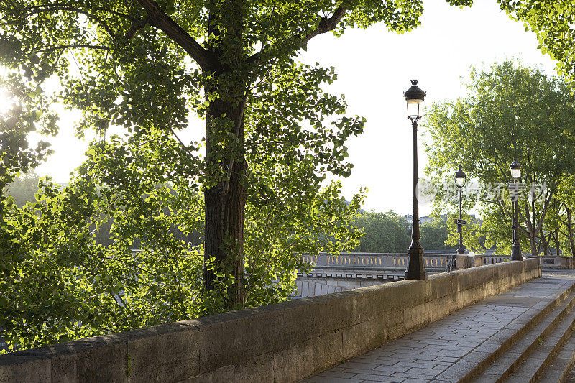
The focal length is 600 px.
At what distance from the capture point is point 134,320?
8555 mm

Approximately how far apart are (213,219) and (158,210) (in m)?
1.15

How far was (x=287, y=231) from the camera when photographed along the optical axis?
30.6 ft

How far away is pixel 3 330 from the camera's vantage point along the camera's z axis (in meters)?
6.73

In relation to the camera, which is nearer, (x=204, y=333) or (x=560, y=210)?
(x=204, y=333)

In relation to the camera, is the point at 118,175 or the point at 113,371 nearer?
the point at 113,371

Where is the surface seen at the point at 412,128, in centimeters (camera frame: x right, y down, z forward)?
(228, -114, 1098)

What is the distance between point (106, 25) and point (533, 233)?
40936 millimetres

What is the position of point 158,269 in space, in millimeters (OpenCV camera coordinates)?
(-1885, 1145, 8828)

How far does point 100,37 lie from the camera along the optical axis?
11188mm

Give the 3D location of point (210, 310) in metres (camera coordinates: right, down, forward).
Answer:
(-0.92, 1.42, 7.18)

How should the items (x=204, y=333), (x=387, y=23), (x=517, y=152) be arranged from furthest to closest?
(x=517, y=152), (x=387, y=23), (x=204, y=333)

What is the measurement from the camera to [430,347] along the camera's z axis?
24.0 feet

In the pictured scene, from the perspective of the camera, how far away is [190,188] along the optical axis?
28.4 feet

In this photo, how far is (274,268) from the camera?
9.41 m

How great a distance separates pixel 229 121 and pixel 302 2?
2.73 meters

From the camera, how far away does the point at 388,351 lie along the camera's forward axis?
23.2 feet

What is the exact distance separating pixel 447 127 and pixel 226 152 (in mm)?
38665

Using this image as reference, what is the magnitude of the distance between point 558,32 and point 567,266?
26.6 m

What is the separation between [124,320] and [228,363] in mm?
4104

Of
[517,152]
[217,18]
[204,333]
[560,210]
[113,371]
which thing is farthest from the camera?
[560,210]

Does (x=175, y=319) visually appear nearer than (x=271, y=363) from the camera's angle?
No

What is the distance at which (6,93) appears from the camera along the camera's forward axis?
299 inches
